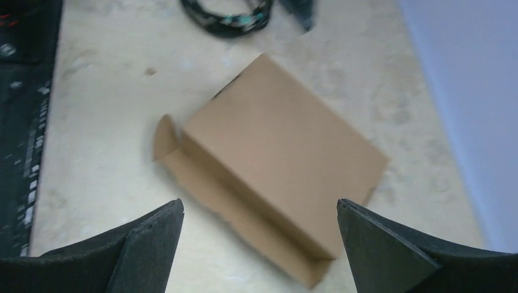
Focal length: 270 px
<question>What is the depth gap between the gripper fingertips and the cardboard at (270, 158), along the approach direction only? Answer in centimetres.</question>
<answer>15.1 centimeters</answer>
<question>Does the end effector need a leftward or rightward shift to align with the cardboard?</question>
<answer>right</answer>
